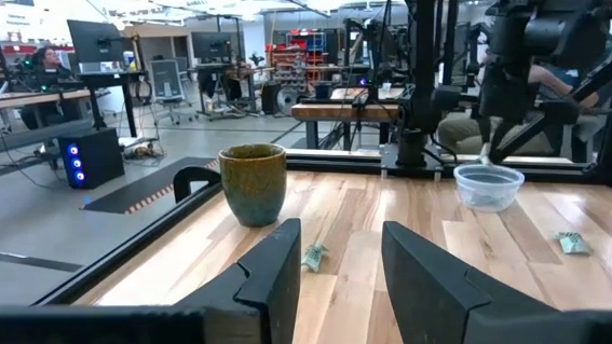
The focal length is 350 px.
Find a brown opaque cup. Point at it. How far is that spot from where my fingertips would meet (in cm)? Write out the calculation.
Where the fingertips would meet: at (346, 239), depth ≈ 11.0 cm
Brown opaque cup: at (253, 163), depth ≈ 49.7 cm
Ahead = object depth - fingertip depth = 49.7 - 11.0 = 38.7 cm
Right of the fingertips ≈ -9.7 cm
Down from the fingertips ≈ -4.1 cm
Distance = √(ahead² + right² + down²) = √(38.7² + (-9.7)² + (-4.1)²) = 40.1 cm
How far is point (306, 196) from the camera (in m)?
0.661
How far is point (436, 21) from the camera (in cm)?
64.5
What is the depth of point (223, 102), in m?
5.497
